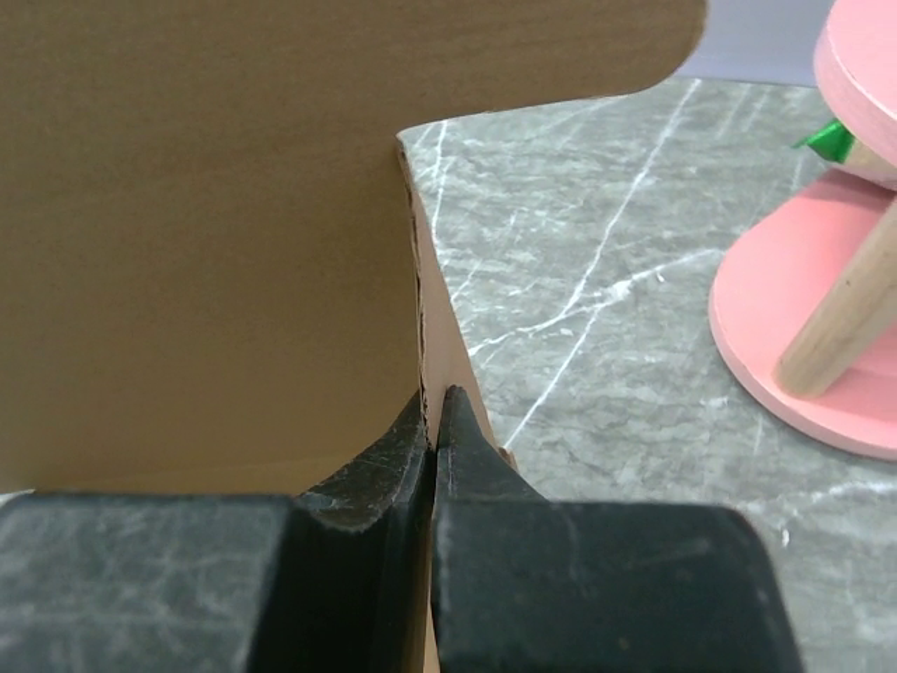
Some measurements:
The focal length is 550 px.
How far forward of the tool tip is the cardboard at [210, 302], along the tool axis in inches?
0.9 inches
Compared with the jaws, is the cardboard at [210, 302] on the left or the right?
left
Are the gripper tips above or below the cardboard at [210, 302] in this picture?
below
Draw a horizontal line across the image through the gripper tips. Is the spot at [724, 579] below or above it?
below
